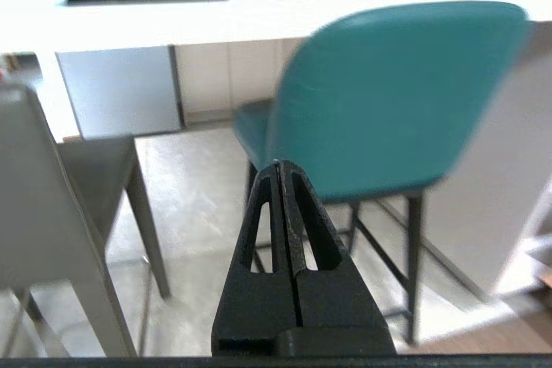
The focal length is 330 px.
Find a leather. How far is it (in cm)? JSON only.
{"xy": [393, 74], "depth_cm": 44.0}
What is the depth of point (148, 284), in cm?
111.7
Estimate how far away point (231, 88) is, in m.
2.229
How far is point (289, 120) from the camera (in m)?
0.486
